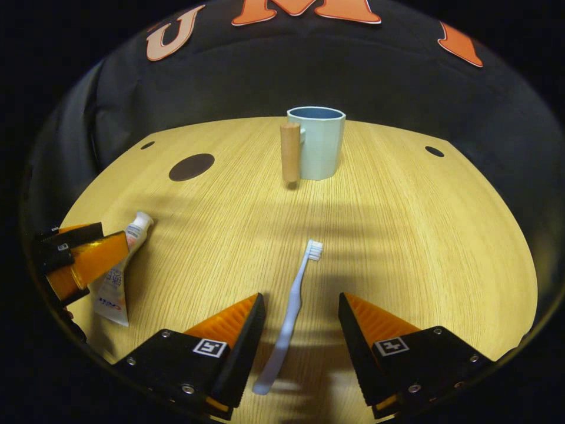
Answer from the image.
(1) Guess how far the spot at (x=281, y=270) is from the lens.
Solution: about 0.169 m
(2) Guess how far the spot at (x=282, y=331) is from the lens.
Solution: about 0.124 m
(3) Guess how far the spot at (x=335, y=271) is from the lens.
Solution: about 0.164 m
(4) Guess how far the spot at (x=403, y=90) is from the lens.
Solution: about 0.308 m
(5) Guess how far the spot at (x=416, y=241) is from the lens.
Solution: about 0.175 m
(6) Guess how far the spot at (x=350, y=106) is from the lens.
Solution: about 0.409 m
